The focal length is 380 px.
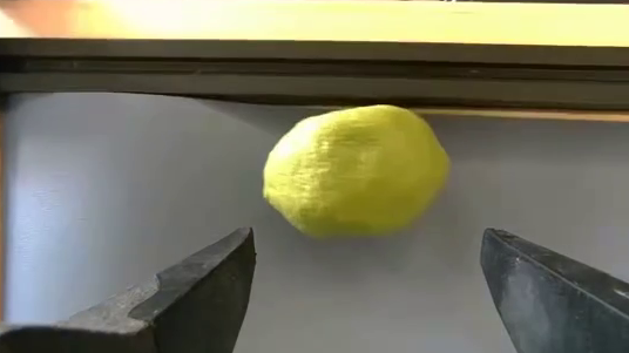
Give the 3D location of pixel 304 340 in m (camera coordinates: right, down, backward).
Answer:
(-0.004, 0.066, -0.152)

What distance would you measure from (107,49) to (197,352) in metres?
0.133

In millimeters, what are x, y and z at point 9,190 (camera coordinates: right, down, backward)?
(-133, 6, -172)

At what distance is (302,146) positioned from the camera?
0.115m

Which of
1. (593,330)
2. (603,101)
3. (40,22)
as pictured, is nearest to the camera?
(593,330)

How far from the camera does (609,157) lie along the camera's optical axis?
140 mm

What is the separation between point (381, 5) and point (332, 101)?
0.040 meters

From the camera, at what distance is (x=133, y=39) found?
0.153 meters

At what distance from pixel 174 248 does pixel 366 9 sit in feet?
0.401

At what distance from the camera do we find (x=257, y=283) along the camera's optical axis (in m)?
0.157

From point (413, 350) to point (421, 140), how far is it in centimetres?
8.6

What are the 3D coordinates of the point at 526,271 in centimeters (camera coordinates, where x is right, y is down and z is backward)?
(4.7, 2.1, -8.1)

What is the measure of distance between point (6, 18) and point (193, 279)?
16.1 cm

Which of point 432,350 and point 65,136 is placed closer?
point 432,350

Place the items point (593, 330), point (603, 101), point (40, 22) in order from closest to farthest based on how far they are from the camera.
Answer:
point (593, 330) → point (603, 101) → point (40, 22)

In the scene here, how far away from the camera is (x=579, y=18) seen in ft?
0.441

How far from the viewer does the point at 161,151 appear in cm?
16.2

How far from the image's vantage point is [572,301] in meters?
0.067

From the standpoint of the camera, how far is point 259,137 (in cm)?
15.8

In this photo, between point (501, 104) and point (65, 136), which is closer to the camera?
point (501, 104)

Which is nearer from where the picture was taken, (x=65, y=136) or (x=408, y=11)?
(x=408, y=11)

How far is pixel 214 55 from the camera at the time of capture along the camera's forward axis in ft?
0.493

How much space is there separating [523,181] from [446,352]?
74mm
